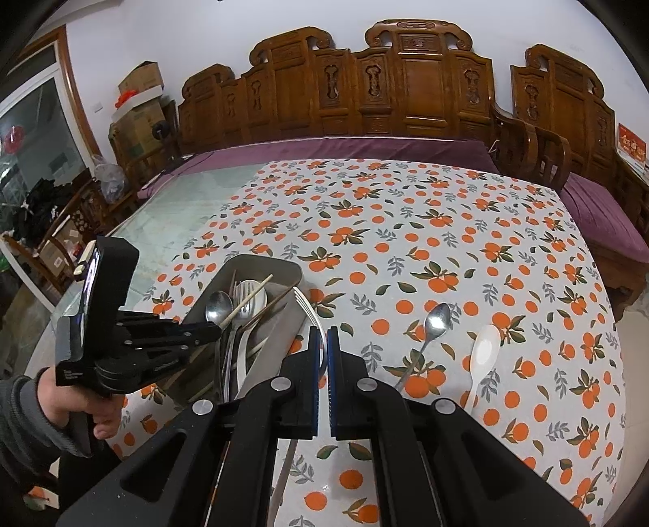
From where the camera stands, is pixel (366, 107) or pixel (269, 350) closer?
pixel (269, 350)

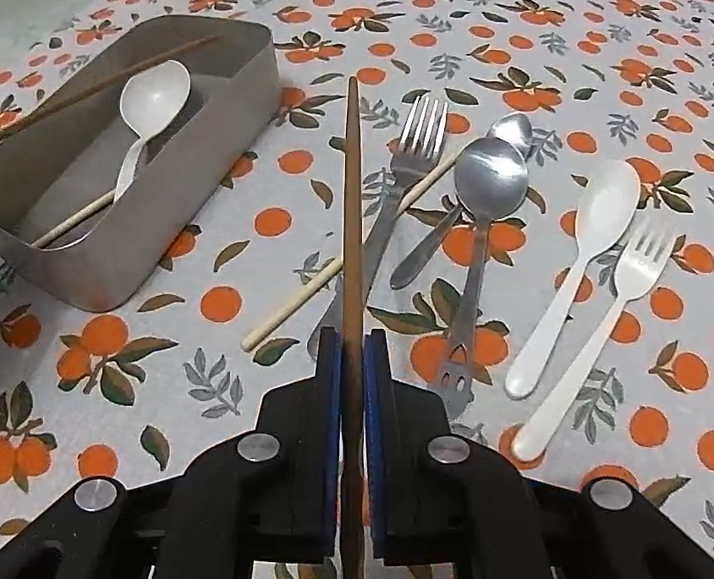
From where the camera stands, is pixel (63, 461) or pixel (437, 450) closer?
pixel (437, 450)

